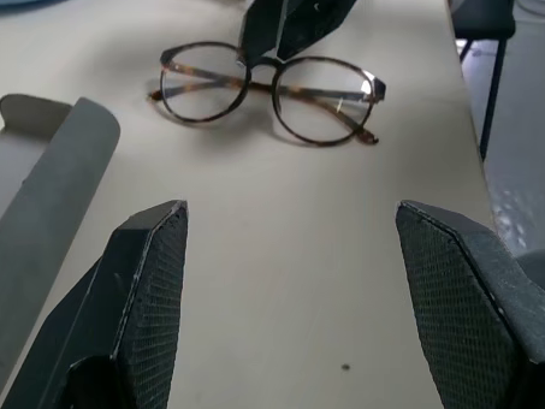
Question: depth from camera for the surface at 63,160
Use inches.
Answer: 7.3 inches

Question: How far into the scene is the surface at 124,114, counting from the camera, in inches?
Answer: 10.1 inches

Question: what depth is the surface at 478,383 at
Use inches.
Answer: 2.8 inches

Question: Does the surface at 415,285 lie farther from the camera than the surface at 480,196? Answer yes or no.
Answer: No

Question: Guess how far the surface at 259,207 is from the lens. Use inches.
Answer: 8.5 inches

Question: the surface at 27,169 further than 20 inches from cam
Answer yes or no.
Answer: No

